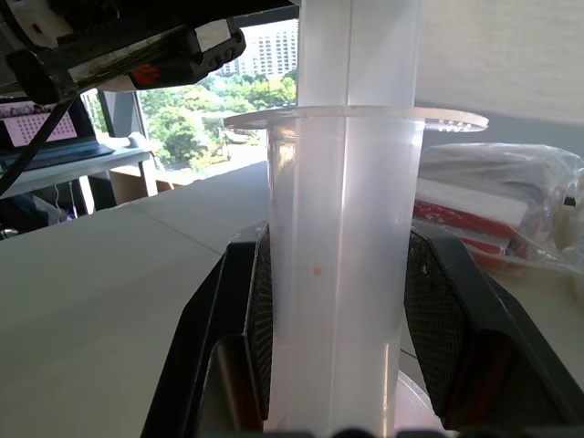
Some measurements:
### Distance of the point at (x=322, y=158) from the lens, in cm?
7.4 cm

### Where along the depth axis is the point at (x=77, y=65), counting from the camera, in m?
0.096 m

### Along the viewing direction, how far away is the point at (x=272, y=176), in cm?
8.3 cm

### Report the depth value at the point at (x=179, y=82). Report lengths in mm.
118 mm

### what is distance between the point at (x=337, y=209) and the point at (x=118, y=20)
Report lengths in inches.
2.9 in

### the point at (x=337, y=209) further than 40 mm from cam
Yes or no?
yes

